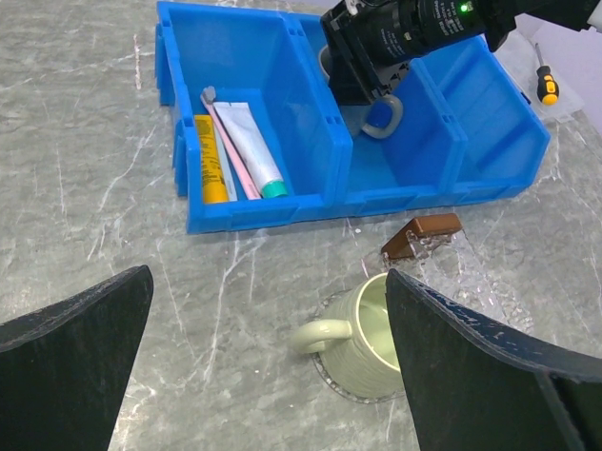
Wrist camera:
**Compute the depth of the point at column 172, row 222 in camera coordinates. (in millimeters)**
About 433 millimeters.

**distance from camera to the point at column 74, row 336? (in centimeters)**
About 9.3 centimeters.

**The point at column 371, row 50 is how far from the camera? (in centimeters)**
About 40.2 centimeters.

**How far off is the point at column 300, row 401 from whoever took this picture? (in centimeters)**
About 38.3 centimeters.

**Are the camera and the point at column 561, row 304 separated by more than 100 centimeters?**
No.

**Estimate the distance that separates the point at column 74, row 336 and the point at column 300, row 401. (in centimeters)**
About 32.5 centimeters.

